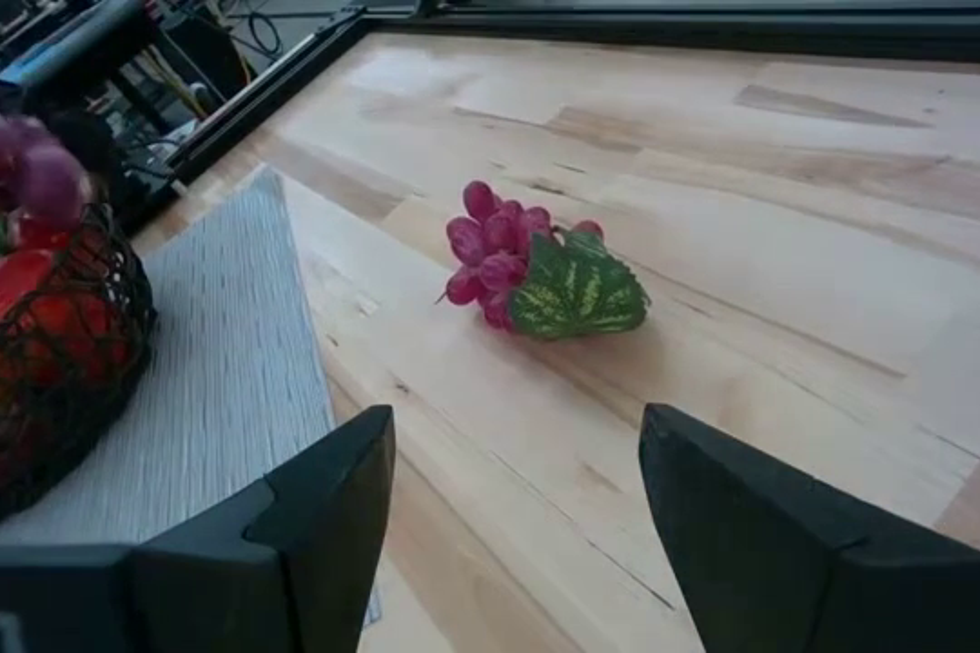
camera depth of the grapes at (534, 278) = 24.6 cm
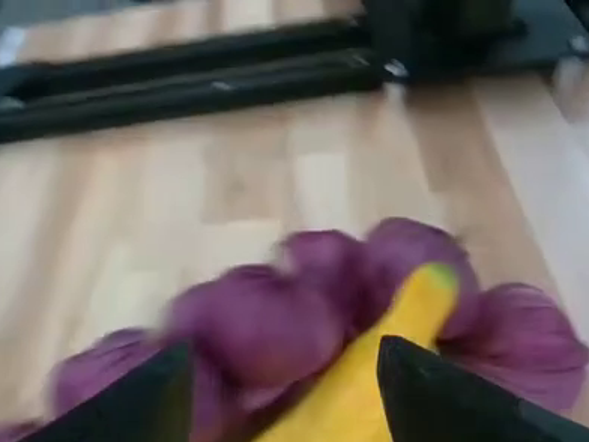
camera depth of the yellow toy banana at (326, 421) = 17.2 cm
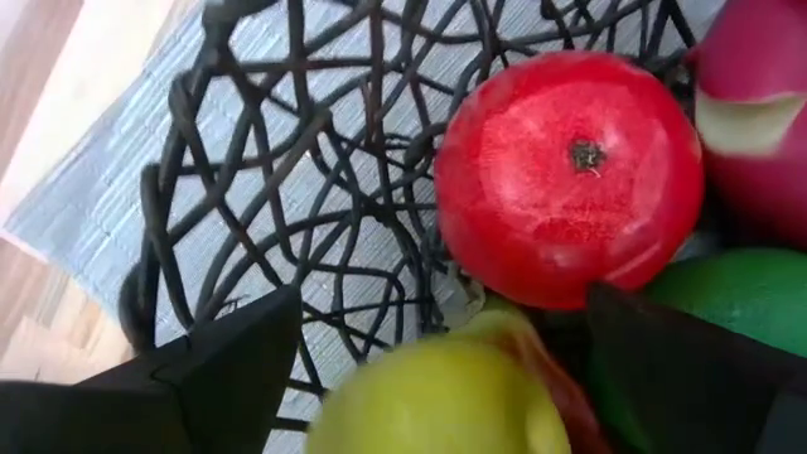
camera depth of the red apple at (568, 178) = 10.3 cm
